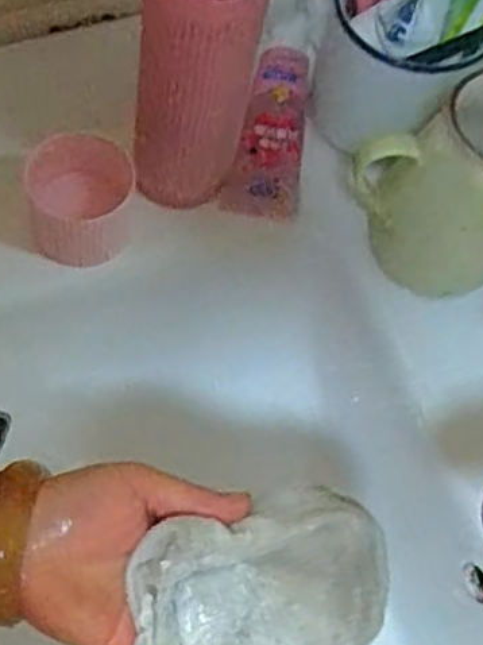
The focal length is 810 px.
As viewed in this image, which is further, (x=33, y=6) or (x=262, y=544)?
(x=33, y=6)

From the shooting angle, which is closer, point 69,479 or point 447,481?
point 69,479

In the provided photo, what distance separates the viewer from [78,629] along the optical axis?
0.339 meters

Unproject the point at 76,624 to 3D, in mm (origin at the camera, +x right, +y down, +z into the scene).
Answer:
(-73, 133, 338)

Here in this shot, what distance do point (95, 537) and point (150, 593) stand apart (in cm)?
3.7

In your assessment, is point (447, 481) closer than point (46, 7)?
Yes

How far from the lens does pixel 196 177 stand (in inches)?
19.99

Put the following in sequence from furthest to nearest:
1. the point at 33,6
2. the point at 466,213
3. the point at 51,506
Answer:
the point at 33,6 → the point at 466,213 → the point at 51,506

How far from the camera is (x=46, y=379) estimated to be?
20.22 inches

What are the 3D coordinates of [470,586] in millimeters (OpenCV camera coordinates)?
(129, 152, 471)

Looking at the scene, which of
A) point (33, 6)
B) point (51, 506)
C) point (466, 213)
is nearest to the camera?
point (51, 506)

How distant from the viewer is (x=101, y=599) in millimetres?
343

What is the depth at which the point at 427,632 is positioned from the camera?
48.1 cm

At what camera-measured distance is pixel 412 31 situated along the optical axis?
0.516m

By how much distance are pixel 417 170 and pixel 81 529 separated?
26.3cm

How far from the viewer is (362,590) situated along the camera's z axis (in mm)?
363

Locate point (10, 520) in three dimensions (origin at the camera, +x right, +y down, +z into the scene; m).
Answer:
(-0.097, 0.083, 0.324)

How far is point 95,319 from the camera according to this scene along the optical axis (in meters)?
0.506

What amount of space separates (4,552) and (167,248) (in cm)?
23.8

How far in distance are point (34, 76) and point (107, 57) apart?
5.1cm

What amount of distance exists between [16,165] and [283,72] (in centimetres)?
18.1

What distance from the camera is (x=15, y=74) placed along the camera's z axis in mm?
549

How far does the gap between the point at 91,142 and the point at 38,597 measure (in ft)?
0.864
